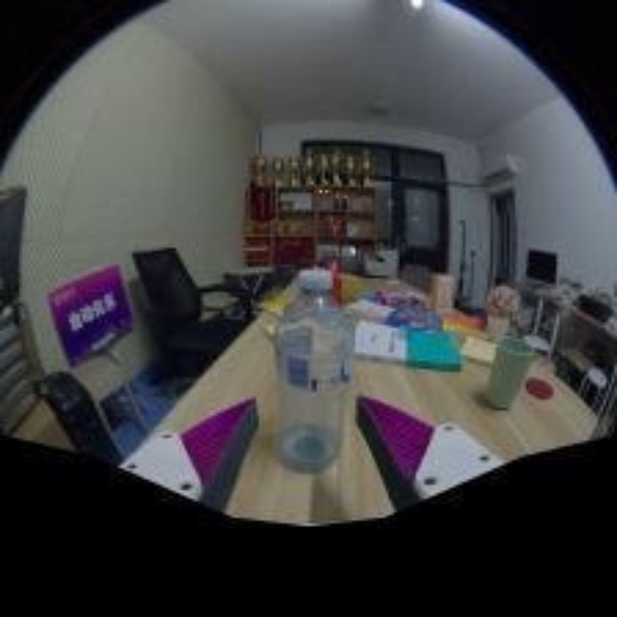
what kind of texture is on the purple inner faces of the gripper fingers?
thin ridged lines
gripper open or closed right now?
The gripper is open.
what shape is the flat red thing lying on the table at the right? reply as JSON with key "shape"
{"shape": "round"}
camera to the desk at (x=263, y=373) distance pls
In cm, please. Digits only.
45
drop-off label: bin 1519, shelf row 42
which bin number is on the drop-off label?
The label says bin 1519.
